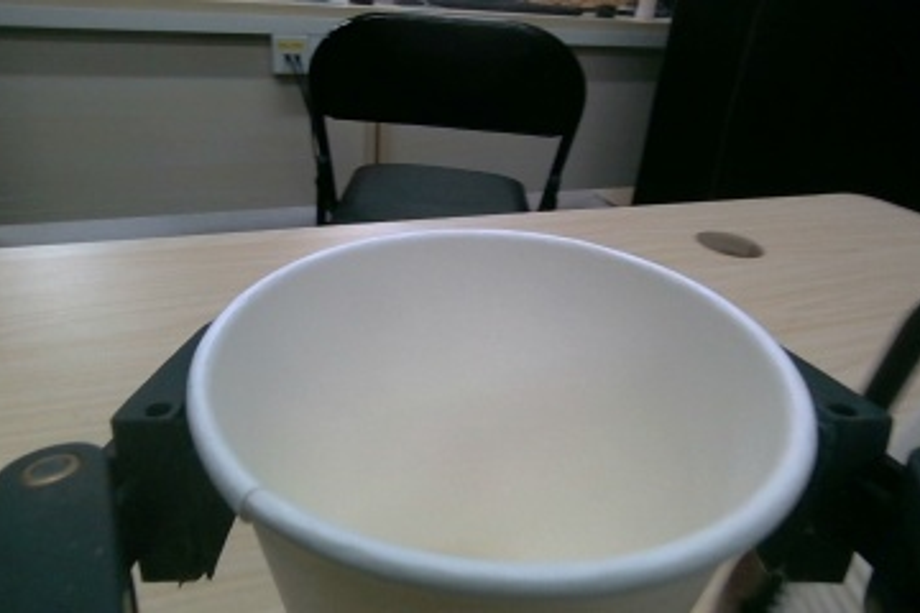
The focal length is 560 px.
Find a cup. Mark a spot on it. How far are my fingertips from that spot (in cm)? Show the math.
Where the fingertips would meet: at (462, 338), depth ~ 11.2 cm
Cup: at (494, 422), depth ~ 11.8 cm
Forward = object depth - fingertip depth = 11.8 - 11.2 = 0.6 cm
Right of the fingertips ~ 0.7 cm
Down from the fingertips ~ 1.8 cm
Total distance = sqrt(forward**2 + right**2 + down**2) = sqrt(0.6**2 + 0.7**2 + 1.8**2) = 2.0 cm
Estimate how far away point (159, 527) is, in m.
0.07
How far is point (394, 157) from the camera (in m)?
1.52
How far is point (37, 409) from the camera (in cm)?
23.3
